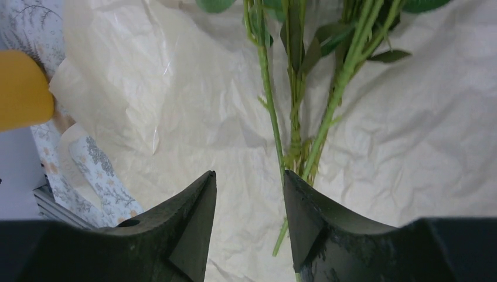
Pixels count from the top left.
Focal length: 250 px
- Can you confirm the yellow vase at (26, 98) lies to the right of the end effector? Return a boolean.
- false
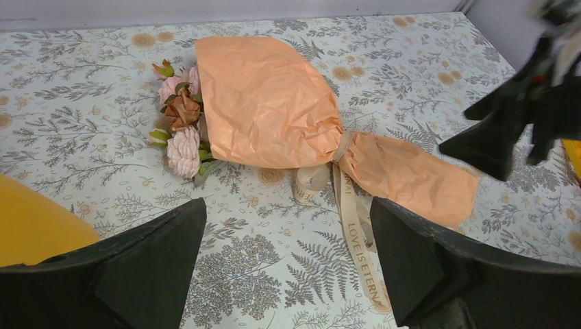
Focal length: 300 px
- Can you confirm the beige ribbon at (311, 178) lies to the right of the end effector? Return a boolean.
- true
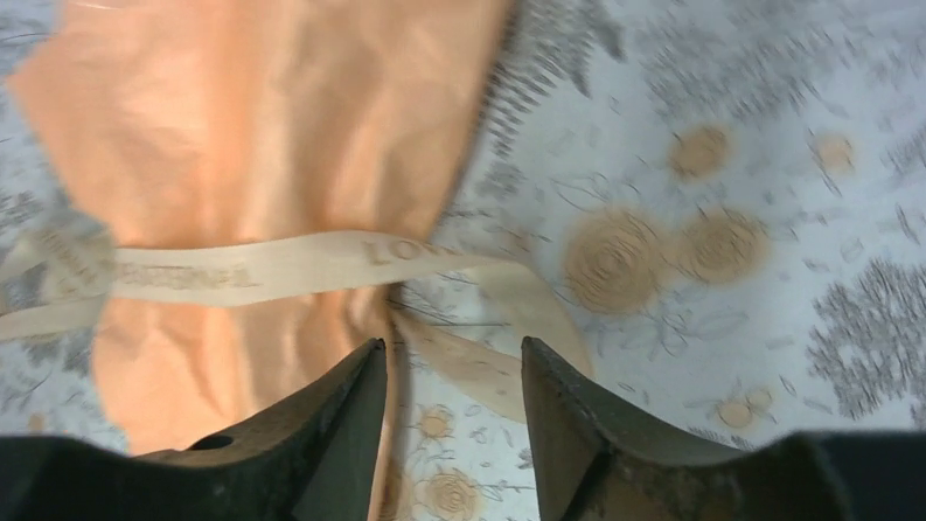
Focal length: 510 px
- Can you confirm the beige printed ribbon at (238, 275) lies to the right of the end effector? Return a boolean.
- false
